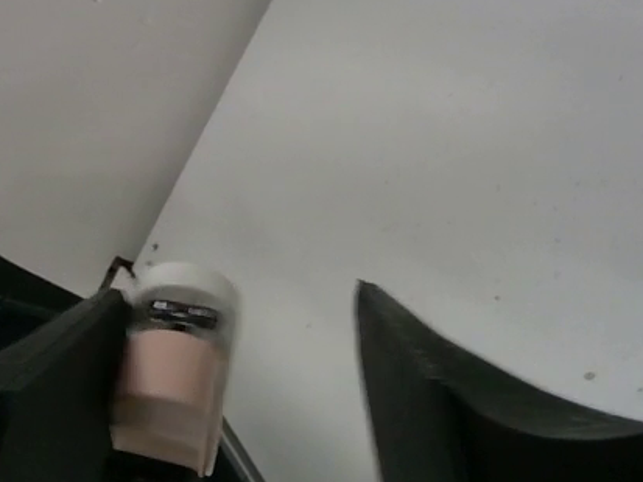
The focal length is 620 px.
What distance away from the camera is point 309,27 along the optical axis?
0.629m

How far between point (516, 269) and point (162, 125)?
0.498 meters

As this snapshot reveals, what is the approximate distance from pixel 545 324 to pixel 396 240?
5.12 inches

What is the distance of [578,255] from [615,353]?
0.057 m

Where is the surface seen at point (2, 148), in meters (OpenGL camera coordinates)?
(-0.358, 0.104, -0.655)

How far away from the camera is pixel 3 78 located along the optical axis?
627mm

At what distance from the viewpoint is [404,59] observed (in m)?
0.507

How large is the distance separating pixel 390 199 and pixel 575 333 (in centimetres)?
17.3

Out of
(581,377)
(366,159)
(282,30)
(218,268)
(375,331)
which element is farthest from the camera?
(282,30)

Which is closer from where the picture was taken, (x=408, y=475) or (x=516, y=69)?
(x=408, y=475)

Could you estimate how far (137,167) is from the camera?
741mm

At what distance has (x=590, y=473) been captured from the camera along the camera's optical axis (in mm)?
48

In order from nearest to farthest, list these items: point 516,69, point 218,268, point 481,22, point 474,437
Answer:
point 474,437 < point 516,69 < point 481,22 < point 218,268

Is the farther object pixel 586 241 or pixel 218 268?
pixel 218 268

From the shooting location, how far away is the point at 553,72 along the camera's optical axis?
0.402 metres

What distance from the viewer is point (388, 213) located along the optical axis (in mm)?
468

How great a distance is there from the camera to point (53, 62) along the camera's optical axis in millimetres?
645

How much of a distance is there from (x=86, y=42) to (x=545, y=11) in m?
0.477

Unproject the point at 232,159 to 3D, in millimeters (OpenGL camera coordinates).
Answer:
(-96, 88, -657)

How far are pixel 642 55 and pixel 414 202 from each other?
0.166 m

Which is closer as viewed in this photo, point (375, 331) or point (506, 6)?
point (375, 331)

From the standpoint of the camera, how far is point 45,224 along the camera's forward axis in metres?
0.714

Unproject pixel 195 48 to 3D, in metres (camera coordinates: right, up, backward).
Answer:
(-0.151, 0.230, -0.717)
